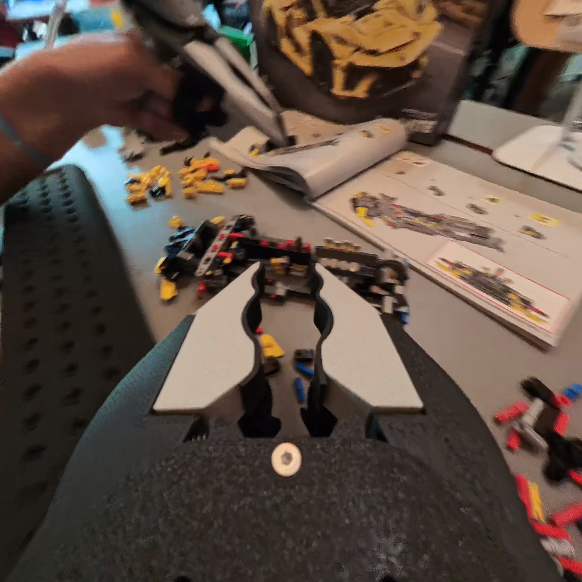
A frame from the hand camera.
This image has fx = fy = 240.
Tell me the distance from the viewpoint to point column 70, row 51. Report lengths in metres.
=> 0.201 metres
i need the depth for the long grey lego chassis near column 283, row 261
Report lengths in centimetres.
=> 21.7 centimetres
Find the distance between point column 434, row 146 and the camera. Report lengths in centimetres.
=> 38.1 centimetres
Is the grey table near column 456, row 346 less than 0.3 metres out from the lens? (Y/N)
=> Y
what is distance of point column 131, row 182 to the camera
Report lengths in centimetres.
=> 35.4 centimetres
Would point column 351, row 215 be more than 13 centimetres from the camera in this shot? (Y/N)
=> Y
